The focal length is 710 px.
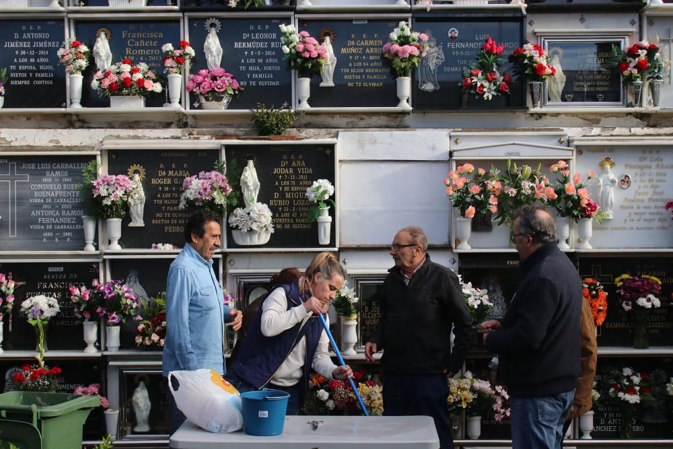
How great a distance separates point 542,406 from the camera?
408 centimetres

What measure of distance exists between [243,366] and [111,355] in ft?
8.97

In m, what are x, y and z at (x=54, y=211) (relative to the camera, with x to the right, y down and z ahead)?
(-2.67, -0.12, 6.69)

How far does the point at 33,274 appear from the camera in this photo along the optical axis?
6.68 meters

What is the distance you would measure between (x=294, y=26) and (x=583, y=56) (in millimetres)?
2826

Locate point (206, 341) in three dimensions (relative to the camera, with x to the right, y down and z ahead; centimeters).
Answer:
(-85, 77, 465)

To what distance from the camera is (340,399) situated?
20.0 feet

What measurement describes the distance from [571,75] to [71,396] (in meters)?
5.29

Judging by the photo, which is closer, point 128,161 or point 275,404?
point 275,404

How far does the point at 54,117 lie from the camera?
688cm

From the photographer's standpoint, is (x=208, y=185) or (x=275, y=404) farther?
(x=208, y=185)

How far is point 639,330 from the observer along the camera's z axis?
646cm

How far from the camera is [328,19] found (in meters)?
6.89

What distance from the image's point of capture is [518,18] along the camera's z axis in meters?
6.80

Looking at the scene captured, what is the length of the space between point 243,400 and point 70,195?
398 centimetres

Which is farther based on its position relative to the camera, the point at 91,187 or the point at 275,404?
the point at 91,187

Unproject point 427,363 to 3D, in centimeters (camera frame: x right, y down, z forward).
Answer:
(61, 94, 478)

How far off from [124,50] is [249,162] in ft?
5.69

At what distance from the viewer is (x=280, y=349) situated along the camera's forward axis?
13.7 ft

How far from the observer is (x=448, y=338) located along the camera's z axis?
16.2 ft

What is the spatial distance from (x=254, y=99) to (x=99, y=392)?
10.1ft
